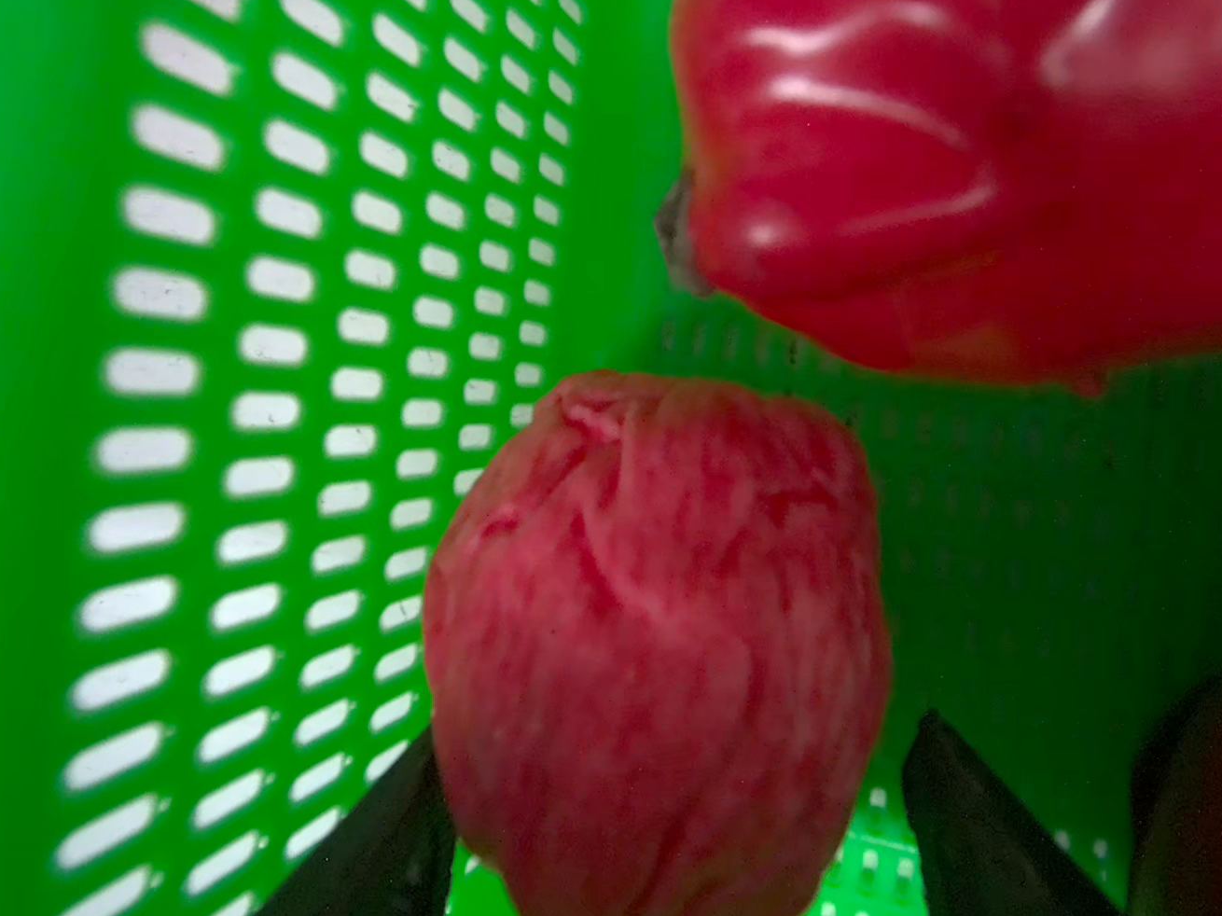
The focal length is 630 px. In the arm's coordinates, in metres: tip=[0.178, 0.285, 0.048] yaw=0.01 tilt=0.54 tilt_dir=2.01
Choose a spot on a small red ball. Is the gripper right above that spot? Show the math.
Small red ball: at (654, 657)
Where the gripper would land: (681, 752)
Gap right in the picture ≈ 0.004 m
Gap up in the picture ≈ 0.023 m
Picture right, in the arm's axes = (cos(yaw), sin(yaw)) = (cos(0.01), sin(0.01)) = (1.000, 0.010)
Picture up, in the arm's axes = (-sin(yaw), cos(yaw)) = (-0.010, 1.000)
Move = gap right · picture right + gap up · picture up = 0.004 · (1.000, 0.010) + 0.023 · (-0.010, 1.000) = (0.004, 0.023) m
Target = tip + move = (0.178, 0.285) + (0.004, 0.023) = (0.182, 0.308) m
Length of the move = √(0.004² + 0.023²) = 0.023 m
Lined up (within 0.02 m)? 0.023 ≥ 0.02, so no
